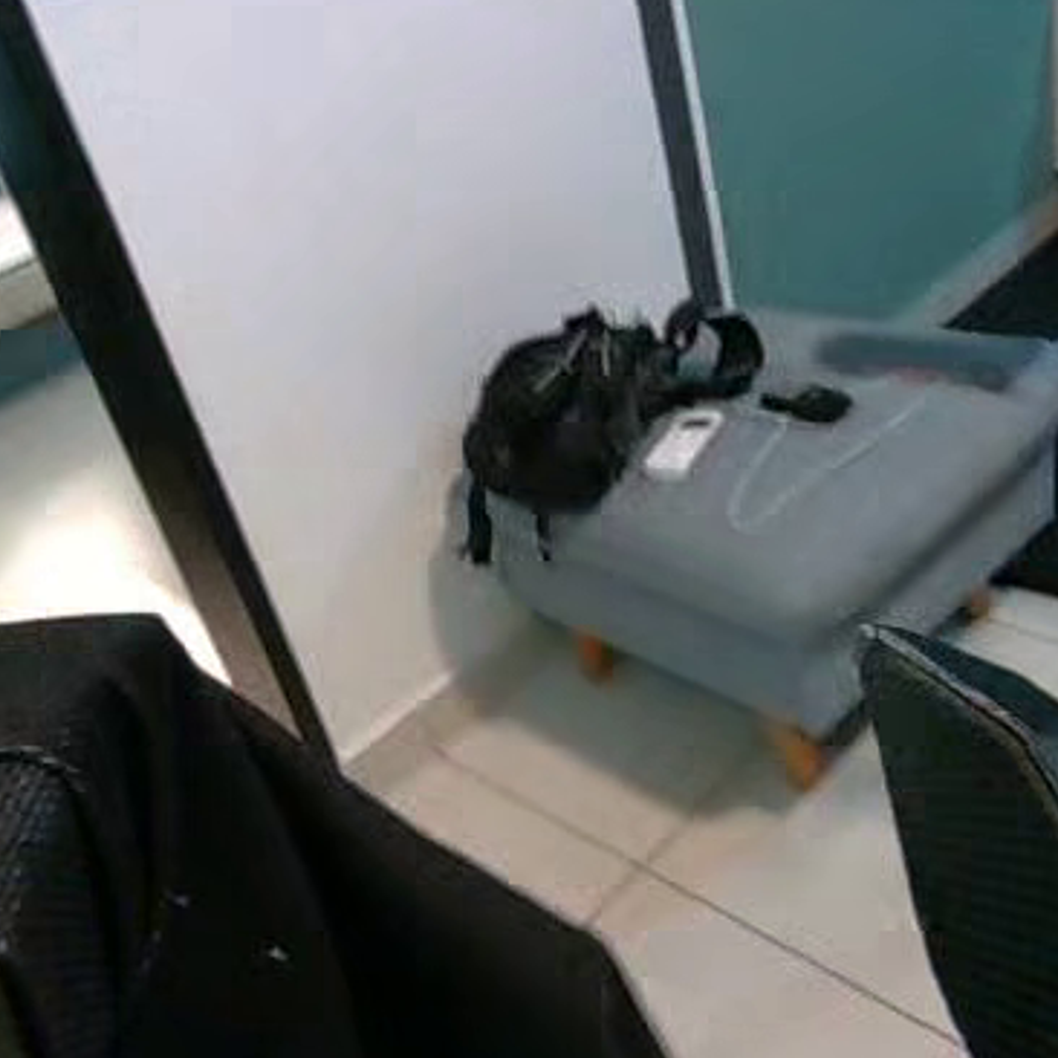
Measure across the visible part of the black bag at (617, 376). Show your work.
True size ~ 34.0 cm
Edge pixels: (466, 504), (701, 307)
Apparent size = sqrt((701 - 466)**2 + (504 - 307)**2) = 307 px
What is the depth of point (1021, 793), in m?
0.082
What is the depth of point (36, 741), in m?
0.076
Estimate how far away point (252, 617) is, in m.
1.198
